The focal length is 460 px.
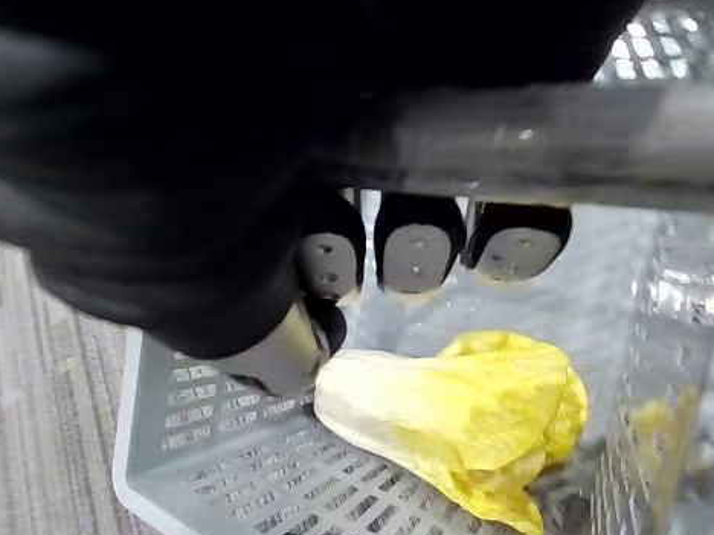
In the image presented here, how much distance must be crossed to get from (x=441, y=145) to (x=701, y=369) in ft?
0.321

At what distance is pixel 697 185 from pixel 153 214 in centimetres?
5.9

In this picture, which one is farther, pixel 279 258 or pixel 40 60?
pixel 279 258

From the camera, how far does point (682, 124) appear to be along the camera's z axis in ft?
0.163

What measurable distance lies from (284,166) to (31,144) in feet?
0.093

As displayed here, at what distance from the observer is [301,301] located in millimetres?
97

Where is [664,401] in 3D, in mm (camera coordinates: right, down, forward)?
(104, 46, 159)

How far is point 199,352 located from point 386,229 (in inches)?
1.67

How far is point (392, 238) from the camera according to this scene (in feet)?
0.297

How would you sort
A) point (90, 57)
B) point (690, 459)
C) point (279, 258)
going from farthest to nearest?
point (690, 459) > point (279, 258) > point (90, 57)

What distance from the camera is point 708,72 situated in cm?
31.7

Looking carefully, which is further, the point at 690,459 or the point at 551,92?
the point at 690,459

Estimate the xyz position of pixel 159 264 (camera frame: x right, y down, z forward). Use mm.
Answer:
(-26, 0, 60)

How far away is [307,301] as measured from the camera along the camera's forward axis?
101 millimetres

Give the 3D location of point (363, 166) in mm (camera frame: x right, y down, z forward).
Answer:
(1, -14, 68)

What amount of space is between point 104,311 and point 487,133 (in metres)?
0.061

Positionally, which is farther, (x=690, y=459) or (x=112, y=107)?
(x=690, y=459)

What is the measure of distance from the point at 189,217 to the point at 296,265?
1.33 inches

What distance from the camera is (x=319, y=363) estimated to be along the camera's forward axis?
11.1cm

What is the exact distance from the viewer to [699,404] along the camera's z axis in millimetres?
107

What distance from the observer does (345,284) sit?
0.327ft

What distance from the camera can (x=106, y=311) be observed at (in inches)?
2.72

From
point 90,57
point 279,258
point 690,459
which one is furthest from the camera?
point 690,459
